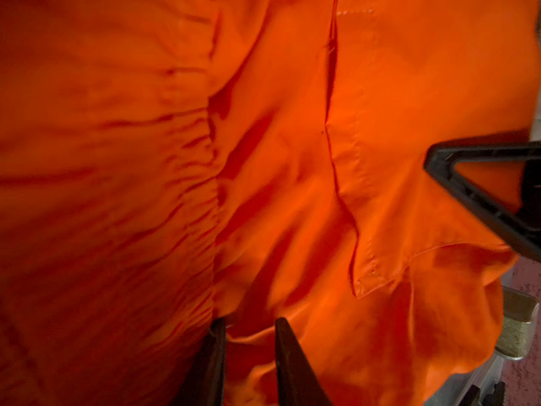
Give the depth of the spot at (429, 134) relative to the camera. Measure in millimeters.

about 124 mm

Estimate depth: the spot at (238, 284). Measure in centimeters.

about 9.5 cm

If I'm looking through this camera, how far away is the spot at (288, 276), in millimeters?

about 107 mm

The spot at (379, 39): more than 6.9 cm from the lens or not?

yes

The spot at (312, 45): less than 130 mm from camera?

yes

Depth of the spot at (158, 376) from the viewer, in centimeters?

about 7.4 cm

